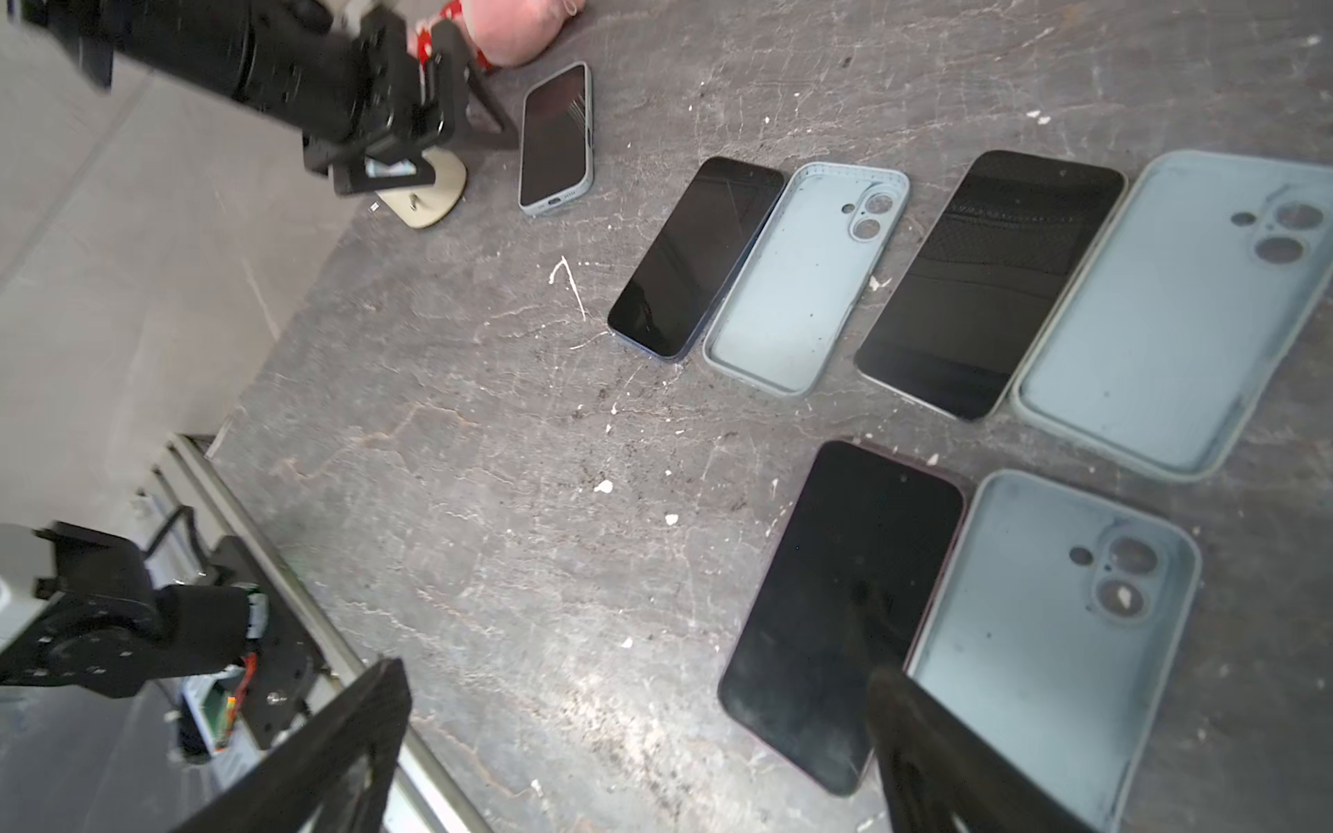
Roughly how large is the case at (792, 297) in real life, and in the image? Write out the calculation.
True size: about 15.5 cm
Edges: (749, 383), (859, 166)
Apparent size = sqrt((859 - 749)^2 + (383 - 166)^2) = 243 px
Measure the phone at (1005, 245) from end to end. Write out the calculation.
True size: about 14.7 cm
Edges: (914, 400), (1056, 159)
Apparent size = sqrt((1056 - 914)^2 + (400 - 159)^2) = 280 px
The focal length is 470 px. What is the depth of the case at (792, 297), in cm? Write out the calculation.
Depth = focal length * true size / apparent size = 470 * 15.5 / 243 = 30.0 cm
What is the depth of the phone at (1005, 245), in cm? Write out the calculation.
Depth = focal length * true size / apparent size = 470 * 14.7 / 280 = 24.7 cm
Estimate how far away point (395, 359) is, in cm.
44.4
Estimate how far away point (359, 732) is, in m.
0.077
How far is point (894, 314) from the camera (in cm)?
26.4
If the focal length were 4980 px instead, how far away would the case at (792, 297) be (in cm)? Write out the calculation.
Depth = focal length * true size / apparent size = 4980 * 15.5 / 243 = 317.7 cm
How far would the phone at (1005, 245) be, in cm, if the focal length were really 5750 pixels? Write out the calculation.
Depth = focal length * true size / apparent size = 5750 * 14.7 / 280 = 301.9 cm
